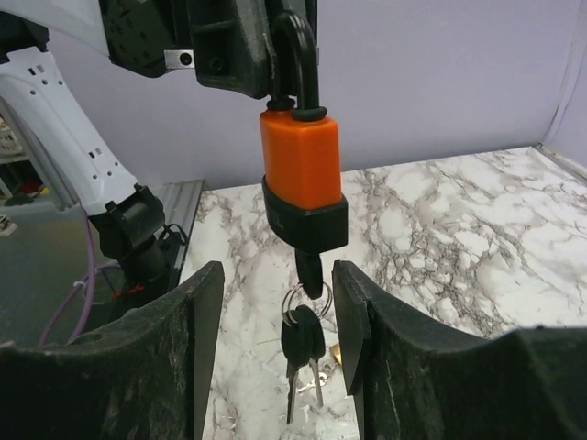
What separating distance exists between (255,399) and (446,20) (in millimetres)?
674

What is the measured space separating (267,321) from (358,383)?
0.388 m

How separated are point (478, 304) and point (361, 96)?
44.1cm

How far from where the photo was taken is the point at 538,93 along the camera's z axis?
0.716m

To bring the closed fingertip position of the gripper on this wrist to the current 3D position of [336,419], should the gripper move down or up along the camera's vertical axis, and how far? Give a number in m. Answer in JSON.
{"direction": "down", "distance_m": 0.182}

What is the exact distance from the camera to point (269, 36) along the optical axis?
11.6 centimetres

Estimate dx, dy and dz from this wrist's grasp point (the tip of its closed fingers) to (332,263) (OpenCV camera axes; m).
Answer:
(0.063, 0.045, 0.394)

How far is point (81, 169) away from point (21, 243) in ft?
1.239

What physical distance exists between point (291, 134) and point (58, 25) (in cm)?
31.5

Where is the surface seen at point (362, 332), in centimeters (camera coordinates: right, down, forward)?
(1.7, 2.7, 8.8)

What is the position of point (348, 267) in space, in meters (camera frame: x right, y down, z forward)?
(0.019, 0.016, 0.130)

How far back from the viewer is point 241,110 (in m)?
0.708

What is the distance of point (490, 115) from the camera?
29.08 inches

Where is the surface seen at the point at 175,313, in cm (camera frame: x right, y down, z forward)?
(-3.0, 2.3, 9.0)

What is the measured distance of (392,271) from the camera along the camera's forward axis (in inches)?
20.28

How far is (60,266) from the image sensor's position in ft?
1.999

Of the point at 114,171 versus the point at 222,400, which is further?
the point at 114,171

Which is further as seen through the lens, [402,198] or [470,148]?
[470,148]

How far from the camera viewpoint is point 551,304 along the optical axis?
440mm

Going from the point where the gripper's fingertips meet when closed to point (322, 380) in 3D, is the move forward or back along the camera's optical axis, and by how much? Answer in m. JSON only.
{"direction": "forward", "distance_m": 0.247}

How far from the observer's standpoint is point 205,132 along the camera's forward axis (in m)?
0.732

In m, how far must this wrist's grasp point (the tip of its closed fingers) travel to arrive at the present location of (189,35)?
0.125

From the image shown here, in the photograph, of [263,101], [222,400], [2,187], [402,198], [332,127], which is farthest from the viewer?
[2,187]

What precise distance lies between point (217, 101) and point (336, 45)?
0.799ft

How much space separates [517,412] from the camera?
35 mm

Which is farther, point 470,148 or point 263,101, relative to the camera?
point 470,148

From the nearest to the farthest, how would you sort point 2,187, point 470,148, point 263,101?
1. point 263,101
2. point 470,148
3. point 2,187
